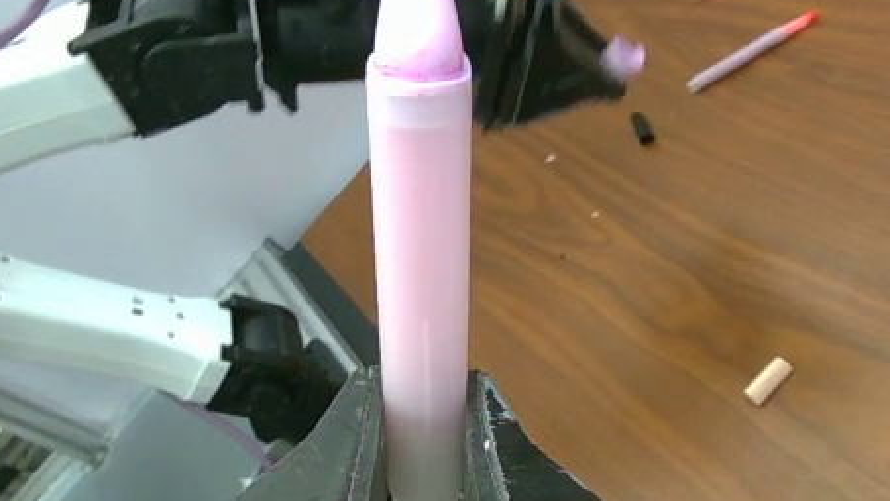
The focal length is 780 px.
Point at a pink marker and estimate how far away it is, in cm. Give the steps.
Position in the image: (415, 69)
Opposite edges: (373, 190), (467, 187)
Apparent span = √((467 − 373)² + (190 − 187)²) = 94 px
Actual span ≈ 1.3 cm
Distance = focal length × actual span / apparent span = 780 × 1.3 / 94 = 10.8 cm
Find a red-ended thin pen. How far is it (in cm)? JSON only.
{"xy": [775, 38], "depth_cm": 58.5}
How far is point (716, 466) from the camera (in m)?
0.462
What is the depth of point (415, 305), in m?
0.117
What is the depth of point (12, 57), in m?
0.376
